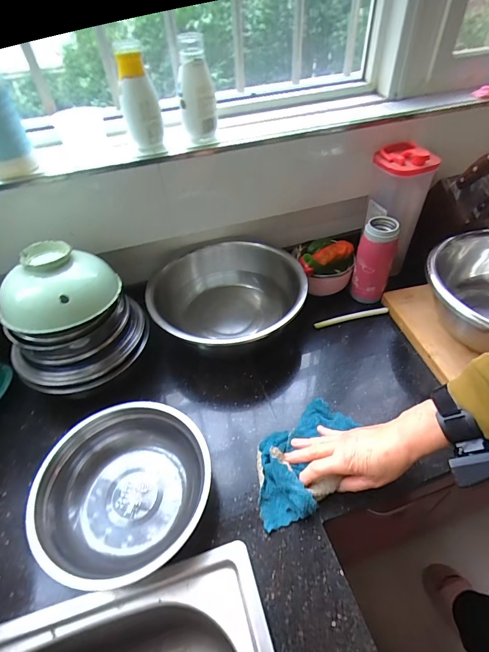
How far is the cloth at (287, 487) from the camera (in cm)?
51.2
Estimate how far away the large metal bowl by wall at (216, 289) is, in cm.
68.6
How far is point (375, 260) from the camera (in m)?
0.673
